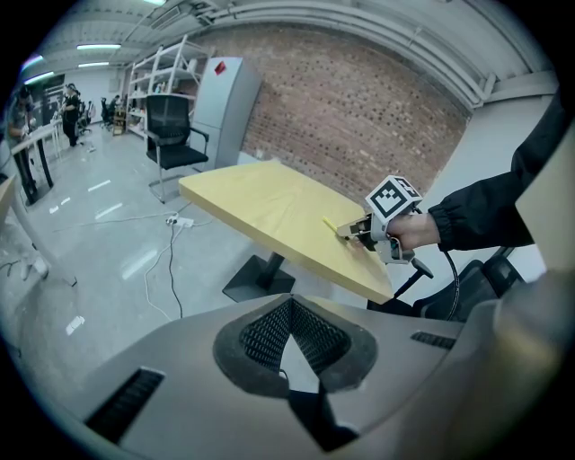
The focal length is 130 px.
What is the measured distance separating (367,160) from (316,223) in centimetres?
159.1

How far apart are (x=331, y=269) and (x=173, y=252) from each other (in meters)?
1.048

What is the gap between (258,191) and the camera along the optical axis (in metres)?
0.374

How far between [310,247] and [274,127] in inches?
75.27

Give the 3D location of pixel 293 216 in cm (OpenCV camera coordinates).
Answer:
(0.7, -3.0, 34.3)

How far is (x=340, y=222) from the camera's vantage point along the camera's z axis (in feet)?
1.438

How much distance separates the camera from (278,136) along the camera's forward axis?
160.6cm

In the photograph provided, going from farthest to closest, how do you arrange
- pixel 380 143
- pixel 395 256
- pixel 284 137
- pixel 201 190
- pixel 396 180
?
pixel 284 137
pixel 380 143
pixel 201 190
pixel 395 256
pixel 396 180

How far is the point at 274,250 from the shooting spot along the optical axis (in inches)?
10.65

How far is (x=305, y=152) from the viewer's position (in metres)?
1.622

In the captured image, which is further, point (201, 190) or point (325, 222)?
point (325, 222)

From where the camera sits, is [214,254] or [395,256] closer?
[395,256]

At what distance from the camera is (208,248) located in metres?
0.918

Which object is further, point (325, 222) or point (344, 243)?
point (325, 222)

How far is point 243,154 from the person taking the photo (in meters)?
1.874

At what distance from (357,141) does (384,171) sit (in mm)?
499

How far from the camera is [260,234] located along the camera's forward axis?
0.262 meters

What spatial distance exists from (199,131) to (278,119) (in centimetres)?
99.0

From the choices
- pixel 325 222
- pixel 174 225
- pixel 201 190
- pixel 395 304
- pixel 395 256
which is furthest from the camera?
pixel 174 225

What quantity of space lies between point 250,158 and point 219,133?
0.649 m

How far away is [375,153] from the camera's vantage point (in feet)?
4.392

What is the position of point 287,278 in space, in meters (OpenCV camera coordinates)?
(-0.019, 0.375, 0.992)

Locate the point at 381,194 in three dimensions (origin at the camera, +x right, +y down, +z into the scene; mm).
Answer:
(168, -64, 219)
